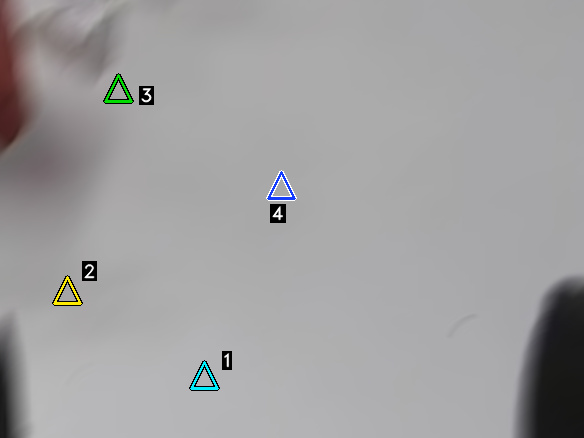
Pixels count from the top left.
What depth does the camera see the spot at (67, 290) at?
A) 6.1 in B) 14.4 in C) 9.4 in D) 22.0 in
B) 14.4 in
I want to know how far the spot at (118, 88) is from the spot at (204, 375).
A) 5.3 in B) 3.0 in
A) 5.3 in
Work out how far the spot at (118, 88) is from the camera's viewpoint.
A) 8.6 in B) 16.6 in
B) 16.6 in
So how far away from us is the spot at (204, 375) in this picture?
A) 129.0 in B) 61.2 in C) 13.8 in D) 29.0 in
C) 13.8 in
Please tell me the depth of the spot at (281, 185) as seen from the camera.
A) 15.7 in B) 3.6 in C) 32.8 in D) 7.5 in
A) 15.7 in
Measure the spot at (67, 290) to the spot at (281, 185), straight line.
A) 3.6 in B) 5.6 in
A) 3.6 in
